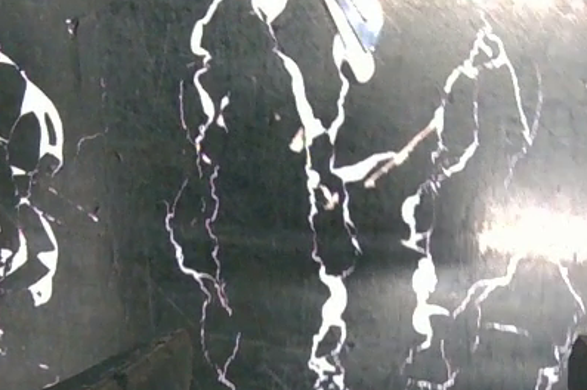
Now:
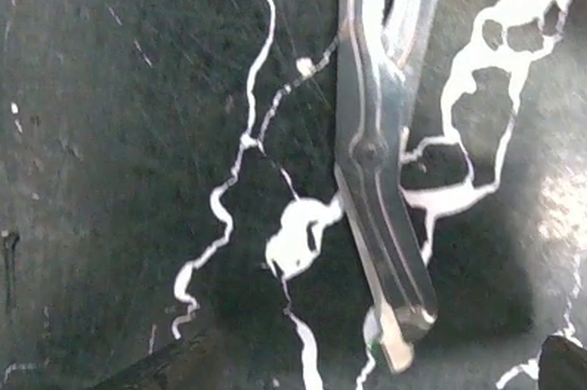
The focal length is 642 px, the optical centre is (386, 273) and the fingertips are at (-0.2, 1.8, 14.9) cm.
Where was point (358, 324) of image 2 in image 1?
[329, 50]
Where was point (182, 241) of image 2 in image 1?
[192, 3]
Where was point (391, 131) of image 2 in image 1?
out of view
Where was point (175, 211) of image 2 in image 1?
out of view
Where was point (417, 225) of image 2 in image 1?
out of view
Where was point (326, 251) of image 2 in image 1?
out of view
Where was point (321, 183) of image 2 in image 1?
out of view
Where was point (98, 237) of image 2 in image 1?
[134, 11]
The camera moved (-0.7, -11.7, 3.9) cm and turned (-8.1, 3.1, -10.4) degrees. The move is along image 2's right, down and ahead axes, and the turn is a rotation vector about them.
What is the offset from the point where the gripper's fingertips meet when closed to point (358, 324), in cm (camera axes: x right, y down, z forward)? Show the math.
Match in image 1: (329, 50)
Lens distortion: small
With the camera's turn undone = (329, 50) rotated by (8.1, -3.1, 10.4) degrees = (342, -69)
Disparity in y = -69 − 324 = -393 px
Pixels from centre = -69 − 273 = -342 px
Depth = (focal length × move down − pixels from centre × move ahead) / disparity = (642 × (-11.7) − (-342) × 3.9) / (-393) = (-7511.4 − (-1333.8)) / (-393) = -6177.6 / (-393) = 15.7 cm
Right of the camera = (x − centre x) × depth / focal length = (358 − 386) × 15.7 / 642 = -0.7 cm
Down from the camera = (y − centre y) × depth / focal length = (324 − 273) × 15.7 / 642 = 1.2 cm
From the fingertips = (right, down, depth) − fingertips = (-0.7, 1.2, 15.7) − (-0.2, 1.8, 14.9) = (-0.5, -0.6, 0.8) cm
If I closed now, would that point be between the fingertips? maybe
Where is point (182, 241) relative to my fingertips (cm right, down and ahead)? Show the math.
Match in image 1: (192, 3)
Lens distortion: small
With the camera's turn undone = (192, 3) rotated by (8.1, -3.1, 10.4) degrees = (203, -155)
Disparity in y = -155 − 241 = -396 px
Pixels from centre = -155 − 273 = -428 px
Depth = (focal length × move down − pixels from centre × move ahead) / disparity = (642 × (-11.7) − (-428) × 3.9) / (-396) = (-7511.4 − (-1669.2)) / (-396) = -5842.2 / (-396) = 14.8 cm
Right of the camera = (x − centre x) × depth / focal length = (182 − 386) × 14.8 / 642 = -4.7 cm
Down from the camera = (y − centre y) × depth / focal length = (241 − 273) × 14.8 / 642 = -0.7 cm
From the fingertips = (right, down, depth) − fingertips = (-4.7, -0.7, 14.8) − (-0.2, 1.8, 14.9) = (-4.5, -2.5, -0.1) cm
If I closed now, would that point be between the fingertips? no
